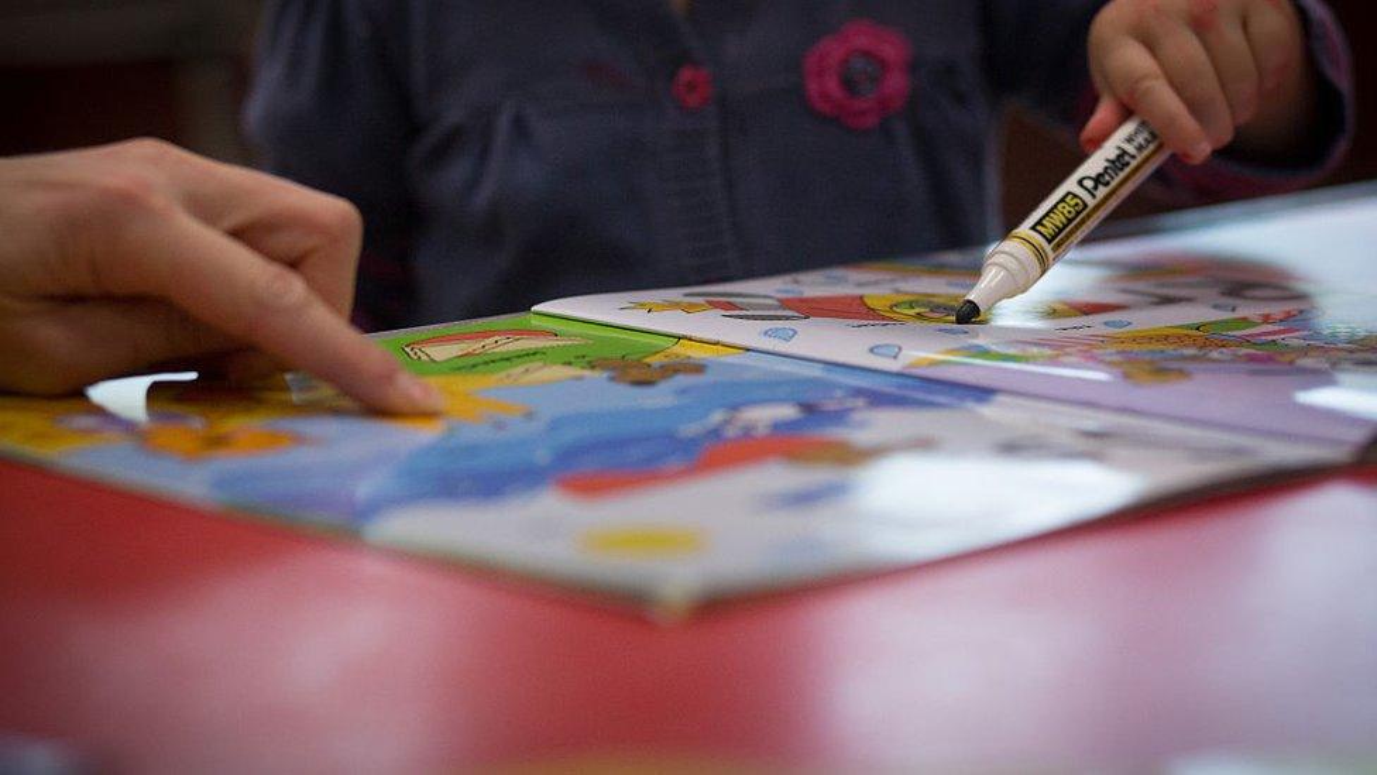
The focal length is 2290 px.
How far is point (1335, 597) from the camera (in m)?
0.441
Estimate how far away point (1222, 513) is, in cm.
47.6
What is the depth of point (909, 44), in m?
0.916
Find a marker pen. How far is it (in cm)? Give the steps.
Position in the image: (1065, 216)
Edge pixels: (957, 321), (1154, 131)
Span in pixels = sqrt((1154 - 957)^2 + (321 - 131)^2) = 274 px
Actual span: about 8.0 cm
Distance = focal length * actual span / span in pixels = 2290 * 8.0 / 274 = 66.9 cm
